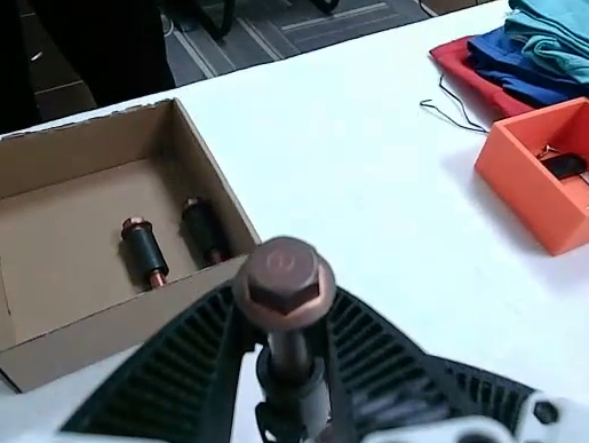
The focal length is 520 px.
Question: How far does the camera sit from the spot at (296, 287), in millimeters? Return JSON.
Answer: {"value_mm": 107}

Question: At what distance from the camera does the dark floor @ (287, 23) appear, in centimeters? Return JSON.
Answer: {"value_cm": 167.9}

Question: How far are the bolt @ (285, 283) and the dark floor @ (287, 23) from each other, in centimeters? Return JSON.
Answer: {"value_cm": 170.7}

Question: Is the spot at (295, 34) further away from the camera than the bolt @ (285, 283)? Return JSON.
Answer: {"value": true}

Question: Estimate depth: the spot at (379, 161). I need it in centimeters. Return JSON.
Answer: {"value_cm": 42.9}

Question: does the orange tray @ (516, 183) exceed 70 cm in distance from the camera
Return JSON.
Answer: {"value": false}

